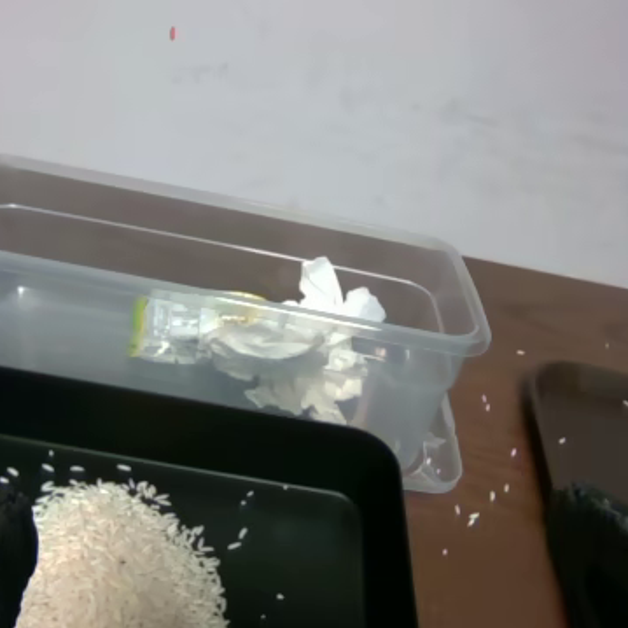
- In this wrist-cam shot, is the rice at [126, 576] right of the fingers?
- No
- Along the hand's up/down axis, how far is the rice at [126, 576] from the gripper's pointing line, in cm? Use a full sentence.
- In gripper coordinates, the vertical delta from the gripper's pointing axis to the rice at [126, 576] is 14.1 cm down.
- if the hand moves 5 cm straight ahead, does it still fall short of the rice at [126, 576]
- Yes
